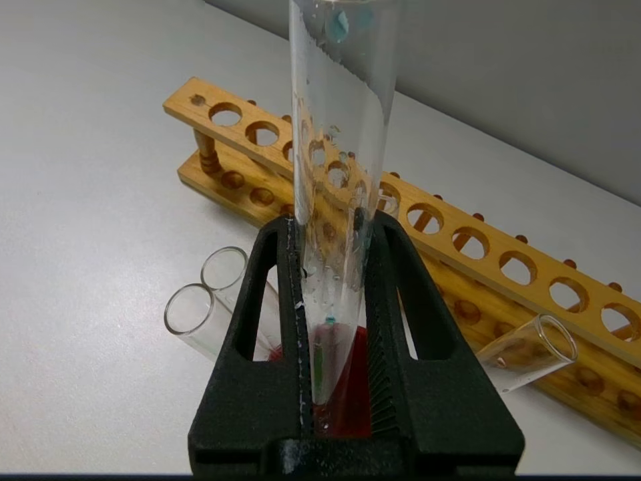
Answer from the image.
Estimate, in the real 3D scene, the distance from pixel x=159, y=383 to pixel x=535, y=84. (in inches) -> 15.1
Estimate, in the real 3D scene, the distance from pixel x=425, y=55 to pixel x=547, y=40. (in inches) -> 4.1
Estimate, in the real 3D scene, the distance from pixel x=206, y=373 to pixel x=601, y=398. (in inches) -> 10.4
